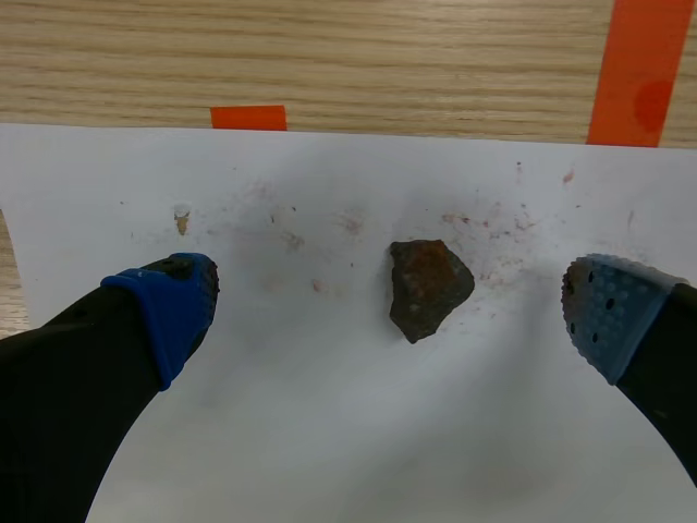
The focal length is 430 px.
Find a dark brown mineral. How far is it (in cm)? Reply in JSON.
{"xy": [431, 282], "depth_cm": 11.3}
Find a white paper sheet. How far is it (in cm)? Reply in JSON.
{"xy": [306, 416], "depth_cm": 14.5}
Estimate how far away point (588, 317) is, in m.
0.099
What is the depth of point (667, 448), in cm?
15.0
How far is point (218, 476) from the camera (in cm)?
15.2
